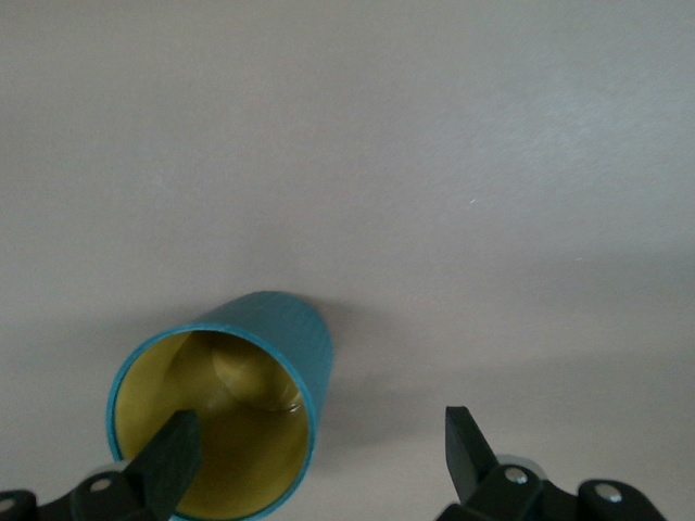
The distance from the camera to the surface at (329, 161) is 236 millimeters.
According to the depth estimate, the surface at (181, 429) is 135 millimeters from the camera.
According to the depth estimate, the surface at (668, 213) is 226 millimeters from the camera.
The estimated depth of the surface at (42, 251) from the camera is 250 millimeters.
